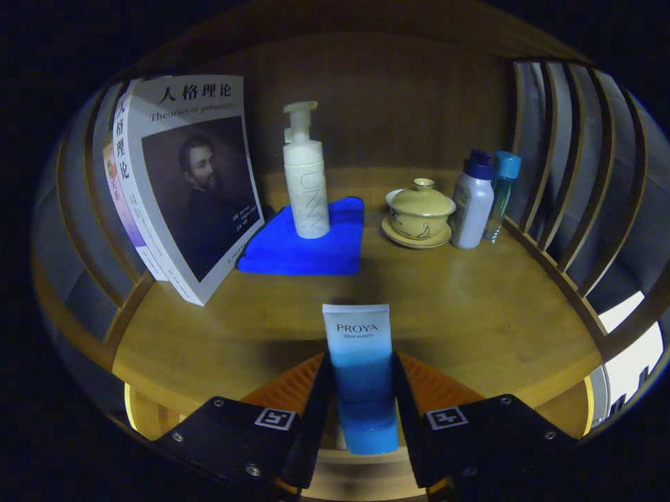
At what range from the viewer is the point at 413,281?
0.22 metres

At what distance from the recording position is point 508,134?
24.0cm

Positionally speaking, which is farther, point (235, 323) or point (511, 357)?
point (235, 323)

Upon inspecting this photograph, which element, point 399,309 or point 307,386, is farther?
point 399,309

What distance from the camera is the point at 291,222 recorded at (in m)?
0.30

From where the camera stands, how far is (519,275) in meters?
0.20

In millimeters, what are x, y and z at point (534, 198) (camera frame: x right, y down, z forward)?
(268, -89, 214)

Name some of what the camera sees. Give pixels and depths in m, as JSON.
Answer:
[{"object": "folded blue cloth", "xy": [306, 247], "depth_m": 0.245}, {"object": "wooden countertop", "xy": [466, 314], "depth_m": 0.175}, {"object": "saucer", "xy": [416, 242], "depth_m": 0.252}, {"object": "white pump bottle", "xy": [306, 181], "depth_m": 0.227}]

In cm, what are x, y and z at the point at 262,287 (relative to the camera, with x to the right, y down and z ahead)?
(-7.6, 4.3, 22.7)

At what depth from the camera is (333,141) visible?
0.29 metres

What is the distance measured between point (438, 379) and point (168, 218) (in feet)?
0.76

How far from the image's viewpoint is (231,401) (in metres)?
0.07

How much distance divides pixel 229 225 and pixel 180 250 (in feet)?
0.26

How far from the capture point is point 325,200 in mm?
257

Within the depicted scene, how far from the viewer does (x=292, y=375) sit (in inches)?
4.11

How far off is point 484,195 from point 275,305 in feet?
0.82

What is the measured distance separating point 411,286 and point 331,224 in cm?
13.8

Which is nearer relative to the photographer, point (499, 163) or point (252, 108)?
point (499, 163)
